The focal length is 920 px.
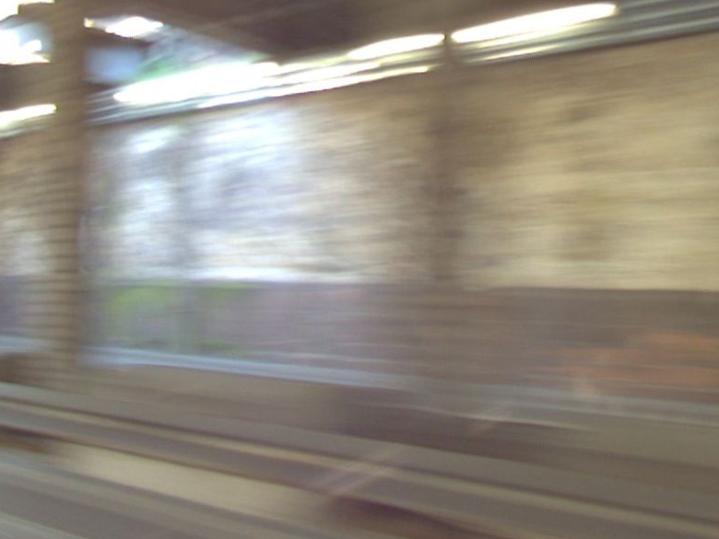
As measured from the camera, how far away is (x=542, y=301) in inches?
436

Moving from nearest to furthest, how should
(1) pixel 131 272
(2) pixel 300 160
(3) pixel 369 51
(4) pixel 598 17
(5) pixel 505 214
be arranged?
(4) pixel 598 17
(5) pixel 505 214
(3) pixel 369 51
(2) pixel 300 160
(1) pixel 131 272

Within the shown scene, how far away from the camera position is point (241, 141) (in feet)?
45.9

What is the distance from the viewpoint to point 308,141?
521 inches

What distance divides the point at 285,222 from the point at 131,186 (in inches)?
138

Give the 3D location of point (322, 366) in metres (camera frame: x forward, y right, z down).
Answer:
(12.18, -0.52, 1.24)

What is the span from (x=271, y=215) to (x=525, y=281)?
4.22 m

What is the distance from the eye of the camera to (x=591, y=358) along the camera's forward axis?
10.8 m

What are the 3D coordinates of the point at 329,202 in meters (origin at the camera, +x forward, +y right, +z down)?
(13.01, -0.45, -0.93)

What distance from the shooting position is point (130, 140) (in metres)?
15.4

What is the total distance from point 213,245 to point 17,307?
5.30 meters

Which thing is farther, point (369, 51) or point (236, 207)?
point (236, 207)

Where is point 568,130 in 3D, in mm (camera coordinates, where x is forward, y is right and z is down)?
(11041, 2403, -1588)

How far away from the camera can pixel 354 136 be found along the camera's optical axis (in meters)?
12.7

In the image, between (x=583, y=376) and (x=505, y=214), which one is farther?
(x=505, y=214)

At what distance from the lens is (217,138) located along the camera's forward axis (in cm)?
1426

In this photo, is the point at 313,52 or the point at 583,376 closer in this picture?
the point at 583,376

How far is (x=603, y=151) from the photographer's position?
1080 cm

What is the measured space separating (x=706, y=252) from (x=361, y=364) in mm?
4260

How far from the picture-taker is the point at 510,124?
11398 mm

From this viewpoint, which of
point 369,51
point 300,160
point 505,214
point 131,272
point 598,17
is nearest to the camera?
point 598,17

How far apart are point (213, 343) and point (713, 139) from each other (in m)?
7.60

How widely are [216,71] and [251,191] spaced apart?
1823mm
